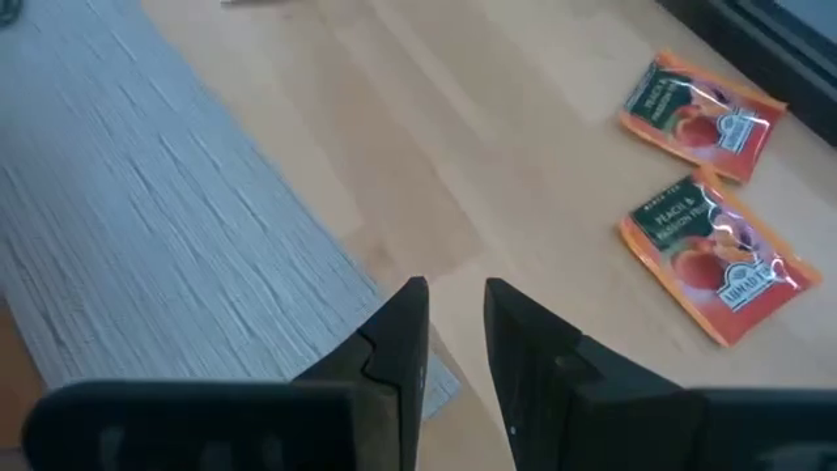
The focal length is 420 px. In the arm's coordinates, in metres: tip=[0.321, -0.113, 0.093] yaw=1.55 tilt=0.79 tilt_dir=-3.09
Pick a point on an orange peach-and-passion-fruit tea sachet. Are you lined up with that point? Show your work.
Orange peach-and-passion-fruit tea sachet: at (699, 115)
Where the gripper would land if it went straight down: (456, 363)
Error right in the picture: about 0.144 m
Error up in the picture: about 0.135 m
Picture right, in the arm's axes = (cos(yaw), sin(yaw)) = (cos(1.55), sin(1.55)) = (0.021, 1.000)
Picture up, in the arm's axes = (-sin(yaw), cos(yaw)) = (-1.000, 0.021)
Move = error right * picture right + error up * picture up = 0.144 * (0.021, 1.000) + 0.135 * (-1.000, 0.021) = (-0.132, 0.147) m
Goal = tip + move = (0.321, -0.113) + (-0.132, 0.147) = (0.189, 0.034) m
Length of the move = sqrt((-0.132)^2 + 0.147^2) = 0.198 m
Lined up (within 0.02 m)? 0.198 >= 0.02, so no
